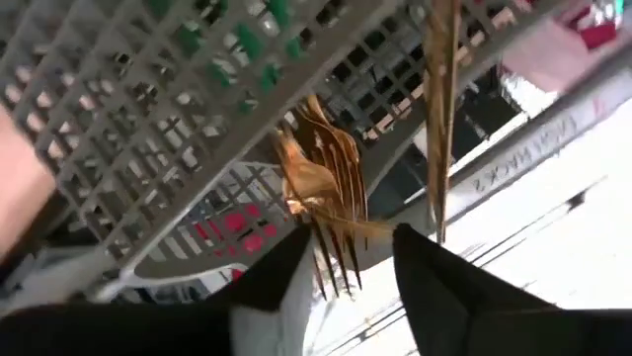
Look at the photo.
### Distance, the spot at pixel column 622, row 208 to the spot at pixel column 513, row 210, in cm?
84.0 centimeters

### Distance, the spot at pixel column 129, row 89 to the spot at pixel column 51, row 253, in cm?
30.1 centimeters

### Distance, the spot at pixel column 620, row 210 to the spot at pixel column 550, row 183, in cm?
55.6 centimeters

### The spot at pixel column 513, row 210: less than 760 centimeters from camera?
yes

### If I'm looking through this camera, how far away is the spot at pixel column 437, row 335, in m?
Estimated at 0.071 meters.

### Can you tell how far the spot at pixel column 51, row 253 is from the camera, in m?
The spot at pixel column 51, row 253 sits about 0.303 meters away.

